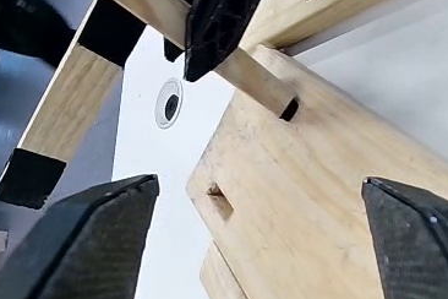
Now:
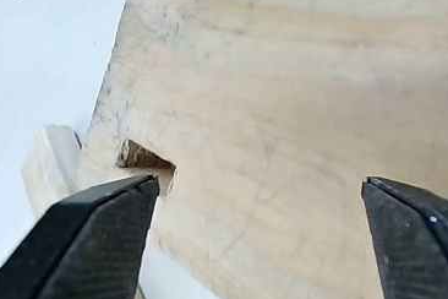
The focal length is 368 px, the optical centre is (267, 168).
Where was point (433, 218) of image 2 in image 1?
on the gripper
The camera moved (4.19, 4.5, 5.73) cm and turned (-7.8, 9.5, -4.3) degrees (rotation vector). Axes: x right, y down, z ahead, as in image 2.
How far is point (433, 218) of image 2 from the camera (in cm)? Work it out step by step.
In image 1: it moves with the camera, so can't triangulate
Depth by eye ≈ 6.4 cm
